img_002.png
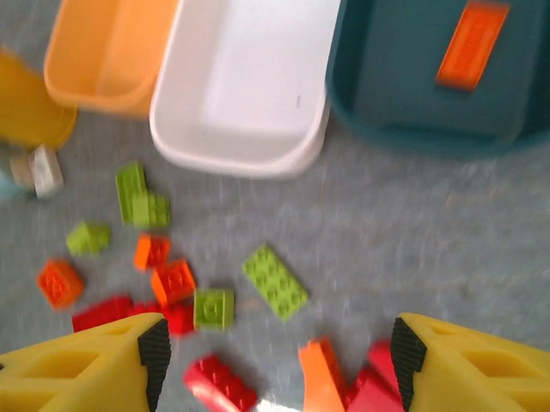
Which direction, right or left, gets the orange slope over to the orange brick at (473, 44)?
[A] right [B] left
A
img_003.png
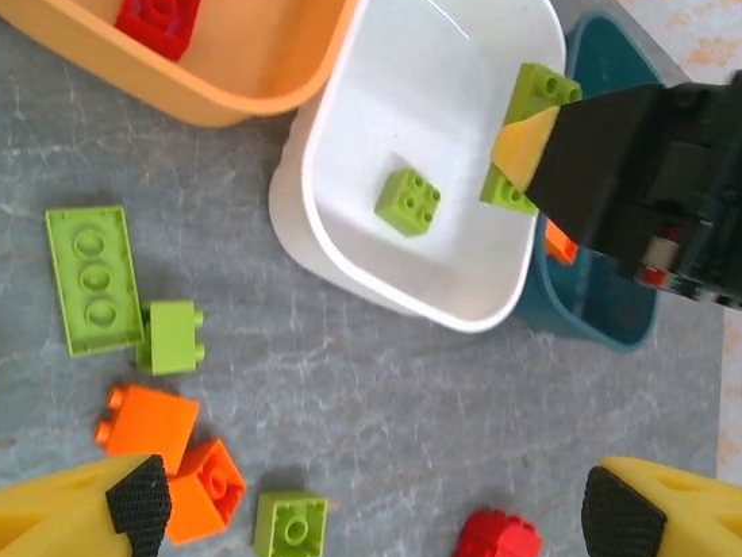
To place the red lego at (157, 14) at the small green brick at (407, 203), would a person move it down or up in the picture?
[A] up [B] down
B
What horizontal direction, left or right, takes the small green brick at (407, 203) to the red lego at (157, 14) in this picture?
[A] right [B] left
B
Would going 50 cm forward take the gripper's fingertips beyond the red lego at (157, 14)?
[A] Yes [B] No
A
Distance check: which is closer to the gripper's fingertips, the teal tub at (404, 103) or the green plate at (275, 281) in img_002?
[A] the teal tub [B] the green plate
B
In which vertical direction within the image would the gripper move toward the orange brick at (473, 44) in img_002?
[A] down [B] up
B
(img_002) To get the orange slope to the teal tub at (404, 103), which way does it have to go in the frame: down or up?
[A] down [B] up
B
